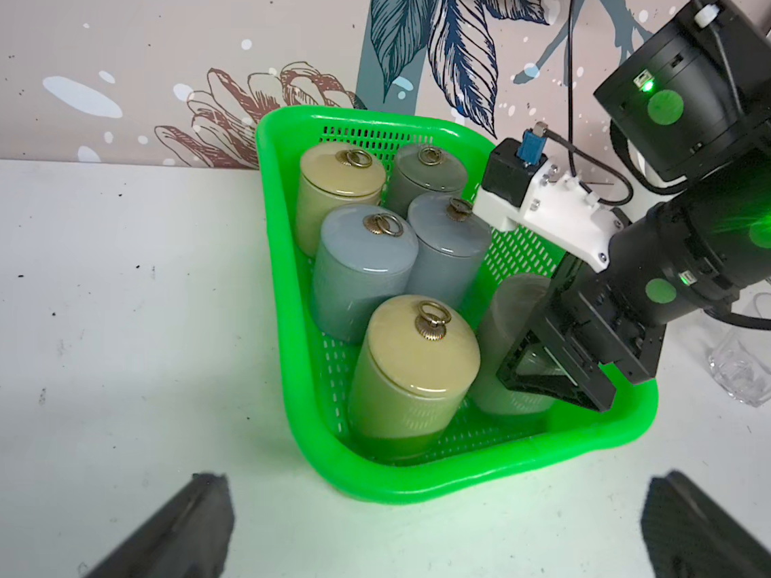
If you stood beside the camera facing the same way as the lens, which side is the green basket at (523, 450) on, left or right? right
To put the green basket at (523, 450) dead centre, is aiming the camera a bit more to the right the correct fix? yes
